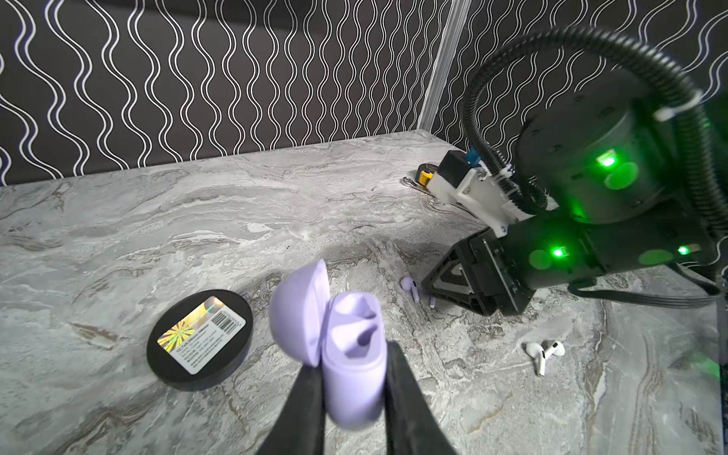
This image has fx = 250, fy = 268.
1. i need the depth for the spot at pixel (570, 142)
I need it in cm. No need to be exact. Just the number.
15
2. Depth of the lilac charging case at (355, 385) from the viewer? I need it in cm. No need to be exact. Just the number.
7
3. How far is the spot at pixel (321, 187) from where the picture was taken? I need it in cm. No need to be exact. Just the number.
49
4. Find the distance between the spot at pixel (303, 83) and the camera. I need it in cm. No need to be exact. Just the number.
59
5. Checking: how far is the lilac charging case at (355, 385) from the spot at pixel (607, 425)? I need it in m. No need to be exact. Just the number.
0.33
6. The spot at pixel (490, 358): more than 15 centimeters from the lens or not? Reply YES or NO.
YES.
